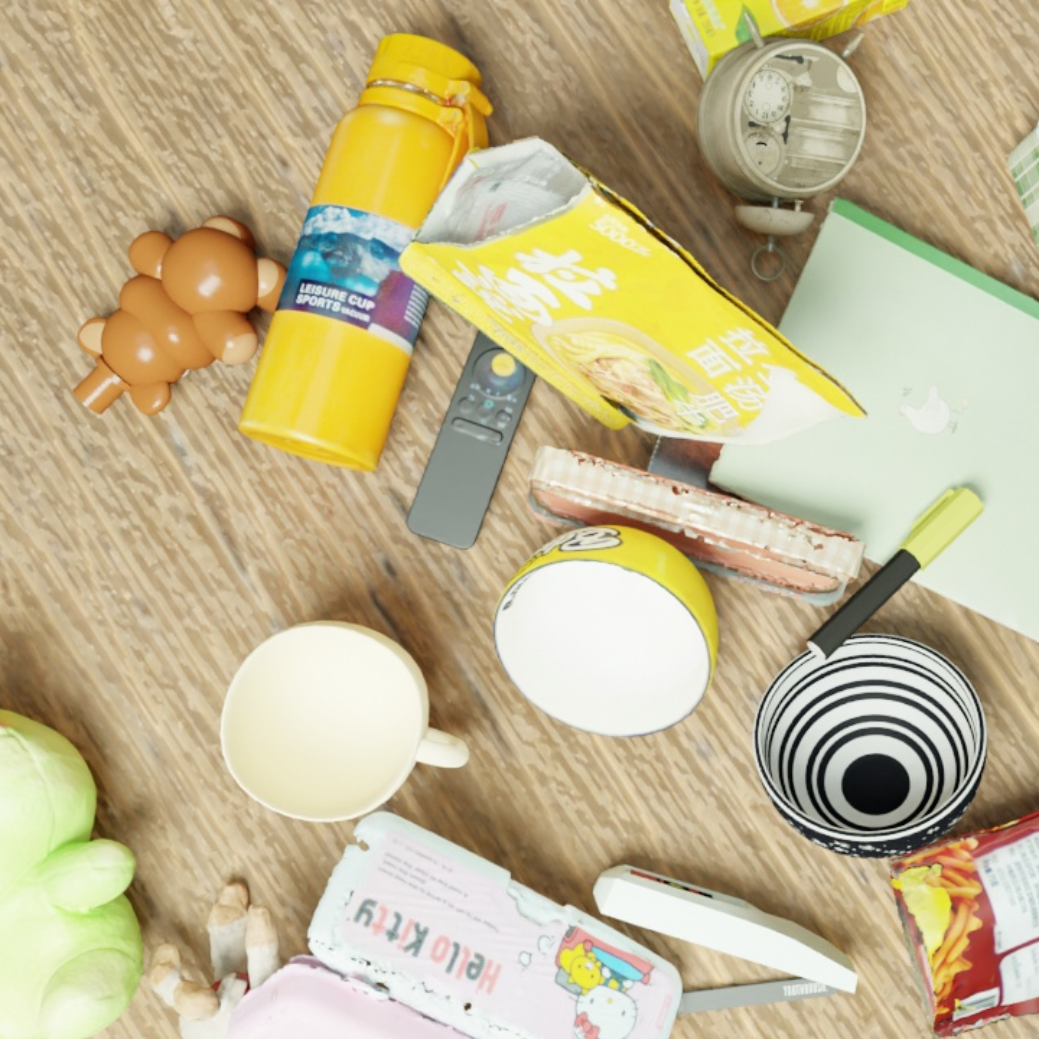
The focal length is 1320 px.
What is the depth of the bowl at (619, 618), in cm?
70.3
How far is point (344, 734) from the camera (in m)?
0.635
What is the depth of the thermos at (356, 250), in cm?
72.6
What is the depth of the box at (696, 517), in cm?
71.9
